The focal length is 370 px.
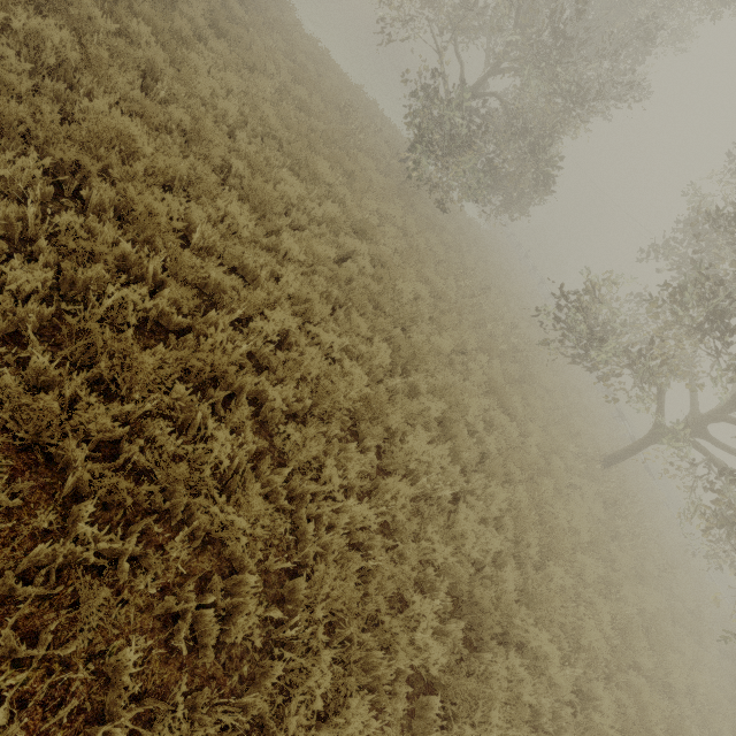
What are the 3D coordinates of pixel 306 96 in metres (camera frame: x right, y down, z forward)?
(-1.93, -8.52, 11.52)

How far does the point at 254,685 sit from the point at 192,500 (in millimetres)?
1575

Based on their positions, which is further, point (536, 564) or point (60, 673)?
point (536, 564)

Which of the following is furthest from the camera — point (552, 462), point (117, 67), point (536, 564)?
point (552, 462)

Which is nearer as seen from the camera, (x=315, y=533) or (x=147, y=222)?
(x=315, y=533)

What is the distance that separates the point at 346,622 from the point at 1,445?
3.22 meters

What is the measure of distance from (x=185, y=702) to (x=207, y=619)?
0.50 meters

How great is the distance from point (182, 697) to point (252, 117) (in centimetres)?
1030

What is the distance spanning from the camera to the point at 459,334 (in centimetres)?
1043

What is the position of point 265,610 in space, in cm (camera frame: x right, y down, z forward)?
(-93, 218, 332)

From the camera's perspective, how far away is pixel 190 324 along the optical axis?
449 cm

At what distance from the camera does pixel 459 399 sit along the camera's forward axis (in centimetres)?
753

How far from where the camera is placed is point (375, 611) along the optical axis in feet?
13.9

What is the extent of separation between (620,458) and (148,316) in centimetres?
1587

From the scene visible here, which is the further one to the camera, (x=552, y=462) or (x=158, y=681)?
(x=552, y=462)

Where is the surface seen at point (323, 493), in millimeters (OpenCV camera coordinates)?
(-556, 1580, 4617)

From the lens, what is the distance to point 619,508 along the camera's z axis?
12.1 metres

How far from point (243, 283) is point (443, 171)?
1028 centimetres

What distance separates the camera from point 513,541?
6914 millimetres

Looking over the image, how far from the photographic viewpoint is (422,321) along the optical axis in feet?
30.9

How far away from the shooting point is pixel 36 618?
7.95 feet

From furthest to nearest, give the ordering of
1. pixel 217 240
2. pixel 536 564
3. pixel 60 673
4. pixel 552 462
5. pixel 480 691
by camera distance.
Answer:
1. pixel 552 462
2. pixel 536 564
3. pixel 217 240
4. pixel 480 691
5. pixel 60 673
